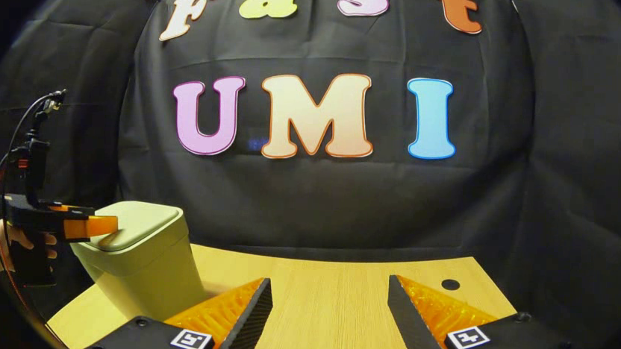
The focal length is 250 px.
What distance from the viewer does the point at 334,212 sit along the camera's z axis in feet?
2.57

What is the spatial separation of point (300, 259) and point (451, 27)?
3.649 ft

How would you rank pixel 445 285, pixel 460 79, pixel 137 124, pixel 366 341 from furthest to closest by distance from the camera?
pixel 137 124, pixel 460 79, pixel 445 285, pixel 366 341

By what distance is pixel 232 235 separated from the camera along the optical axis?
0.84 meters

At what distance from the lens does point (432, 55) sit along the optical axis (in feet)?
2.17

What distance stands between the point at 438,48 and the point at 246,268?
1.01 meters

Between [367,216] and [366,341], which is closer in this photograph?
[366,341]

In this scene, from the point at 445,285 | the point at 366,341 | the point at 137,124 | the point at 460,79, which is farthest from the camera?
the point at 137,124

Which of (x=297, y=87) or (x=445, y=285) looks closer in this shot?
(x=445, y=285)

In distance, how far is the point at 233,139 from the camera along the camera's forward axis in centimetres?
77.1

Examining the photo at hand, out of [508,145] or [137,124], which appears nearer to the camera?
[508,145]

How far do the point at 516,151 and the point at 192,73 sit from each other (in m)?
1.23

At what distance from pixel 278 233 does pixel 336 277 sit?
29.1cm

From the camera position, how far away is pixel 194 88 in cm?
75.1

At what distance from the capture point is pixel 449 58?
655mm

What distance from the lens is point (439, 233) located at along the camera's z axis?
77.1 cm

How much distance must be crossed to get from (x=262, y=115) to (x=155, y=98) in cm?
46.0

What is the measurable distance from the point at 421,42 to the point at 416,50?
0.05m

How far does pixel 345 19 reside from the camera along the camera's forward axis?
67.7 centimetres

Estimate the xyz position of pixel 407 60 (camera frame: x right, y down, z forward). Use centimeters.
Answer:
(30.2, -42.7, 67.6)

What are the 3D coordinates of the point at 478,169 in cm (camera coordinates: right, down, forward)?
(57.3, -3.1, 70.5)

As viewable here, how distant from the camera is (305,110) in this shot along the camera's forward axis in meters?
0.73

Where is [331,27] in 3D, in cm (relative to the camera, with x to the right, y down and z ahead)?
(5.9, -55.7, 68.6)
